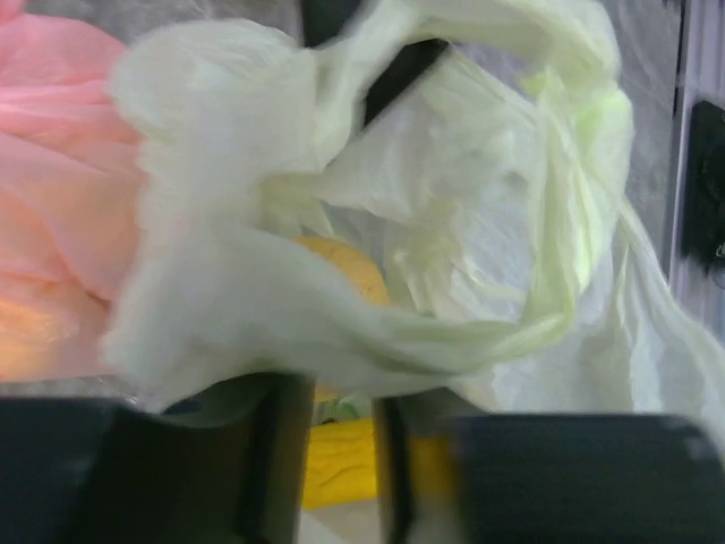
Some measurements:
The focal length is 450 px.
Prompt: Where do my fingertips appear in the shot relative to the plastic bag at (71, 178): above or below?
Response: In the shot, the fingertips are below the plastic bag at (71, 178).

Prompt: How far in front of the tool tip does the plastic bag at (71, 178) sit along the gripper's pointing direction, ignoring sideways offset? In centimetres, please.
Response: Still 9.0 centimetres.

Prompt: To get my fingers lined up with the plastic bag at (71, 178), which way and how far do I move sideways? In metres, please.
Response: Close to 0.137 metres left.

